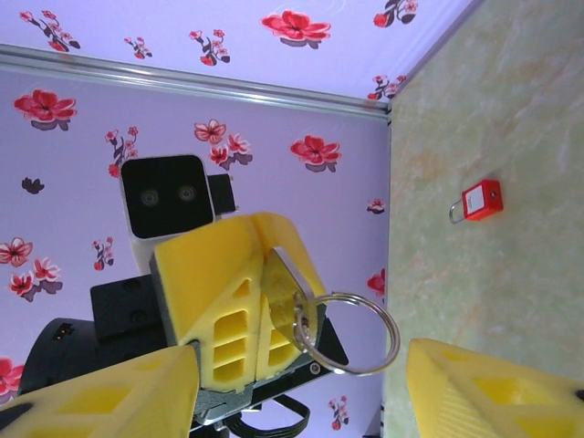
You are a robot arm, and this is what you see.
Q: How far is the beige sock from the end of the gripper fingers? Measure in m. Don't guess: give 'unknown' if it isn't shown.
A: unknown
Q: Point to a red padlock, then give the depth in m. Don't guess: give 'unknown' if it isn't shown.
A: x=481, y=199, 0.423 m
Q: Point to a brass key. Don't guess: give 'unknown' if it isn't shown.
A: x=290, y=290
